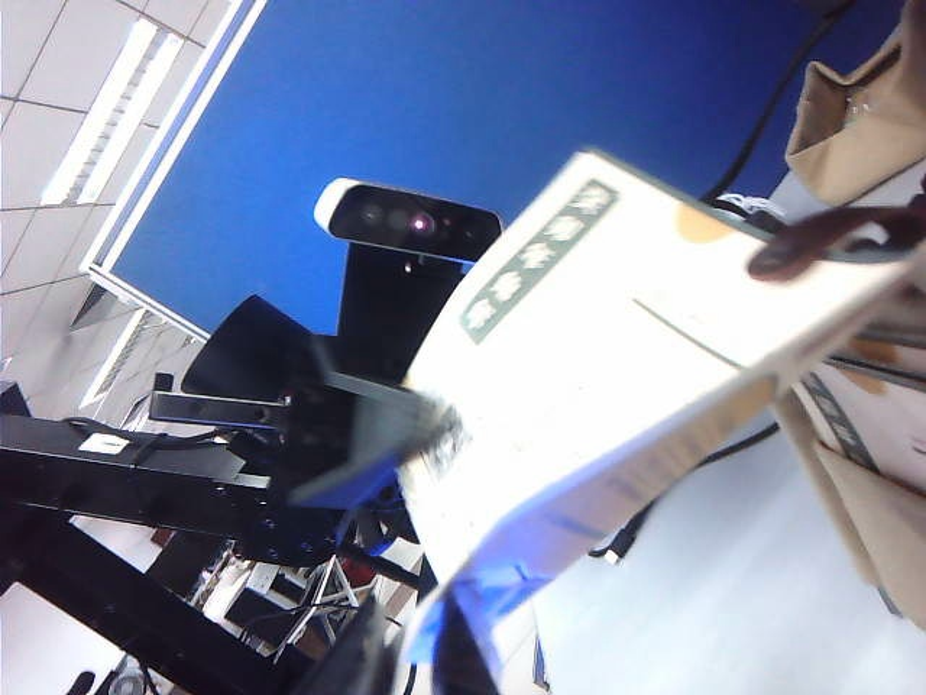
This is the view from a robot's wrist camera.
fingertip advance needed to reach the webcam ... 18.5 centimetres
left/right shift for the webcam ... 3.8 centimetres to the left
